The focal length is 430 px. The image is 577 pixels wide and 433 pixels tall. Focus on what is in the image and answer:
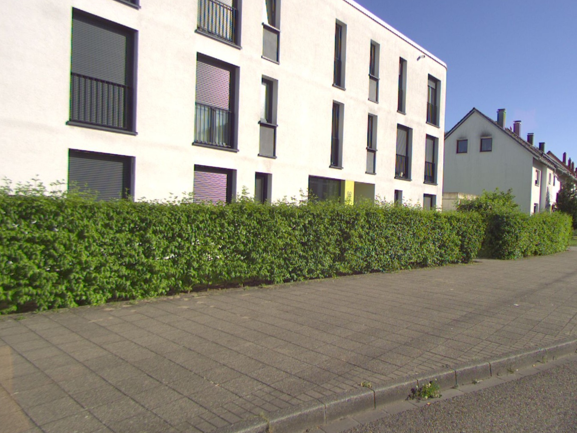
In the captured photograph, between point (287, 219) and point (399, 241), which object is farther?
point (399, 241)

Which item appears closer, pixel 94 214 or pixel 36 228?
pixel 36 228

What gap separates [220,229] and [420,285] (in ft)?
12.6

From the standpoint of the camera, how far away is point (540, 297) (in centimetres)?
725

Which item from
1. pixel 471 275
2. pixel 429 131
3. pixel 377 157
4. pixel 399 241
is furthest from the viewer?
pixel 429 131

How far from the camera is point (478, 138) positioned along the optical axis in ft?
120

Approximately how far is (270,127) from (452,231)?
6.22 meters

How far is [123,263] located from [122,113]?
5.11 metres

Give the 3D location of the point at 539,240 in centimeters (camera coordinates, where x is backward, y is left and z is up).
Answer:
(-1582, -970, -90)

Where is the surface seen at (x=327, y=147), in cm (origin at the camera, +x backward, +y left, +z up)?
(-1516, -140, 236)

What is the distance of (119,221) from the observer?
620 cm

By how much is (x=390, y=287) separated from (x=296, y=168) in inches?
282

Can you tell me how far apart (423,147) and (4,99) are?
1679 centimetres

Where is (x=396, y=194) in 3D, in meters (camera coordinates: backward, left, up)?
(-18.58, -4.77, 0.95)

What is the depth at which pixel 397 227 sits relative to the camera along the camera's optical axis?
10.1 m

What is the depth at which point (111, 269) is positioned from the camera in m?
6.22

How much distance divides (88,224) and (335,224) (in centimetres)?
469

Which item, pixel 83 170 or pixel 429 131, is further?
pixel 429 131

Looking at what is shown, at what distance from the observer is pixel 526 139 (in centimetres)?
3960

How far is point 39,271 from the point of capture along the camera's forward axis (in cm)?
560

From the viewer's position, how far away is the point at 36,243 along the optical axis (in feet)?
18.2

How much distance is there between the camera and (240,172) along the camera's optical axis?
492 inches

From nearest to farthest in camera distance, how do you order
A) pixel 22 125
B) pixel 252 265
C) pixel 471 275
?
pixel 252 265 → pixel 22 125 → pixel 471 275
